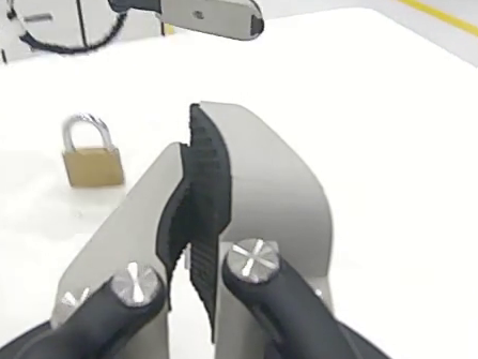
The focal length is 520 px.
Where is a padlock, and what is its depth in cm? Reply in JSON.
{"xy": [95, 163], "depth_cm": 40.1}
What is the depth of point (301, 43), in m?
0.638
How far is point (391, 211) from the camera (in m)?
0.350
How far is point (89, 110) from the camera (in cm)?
53.2
